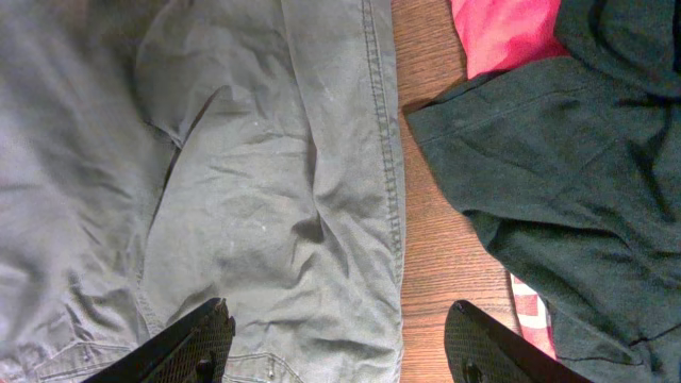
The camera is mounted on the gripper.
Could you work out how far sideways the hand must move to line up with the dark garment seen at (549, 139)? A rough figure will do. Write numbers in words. right thirteen centimetres
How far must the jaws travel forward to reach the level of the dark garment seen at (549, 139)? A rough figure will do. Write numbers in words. fourteen centimetres
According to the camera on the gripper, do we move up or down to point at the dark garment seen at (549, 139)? up
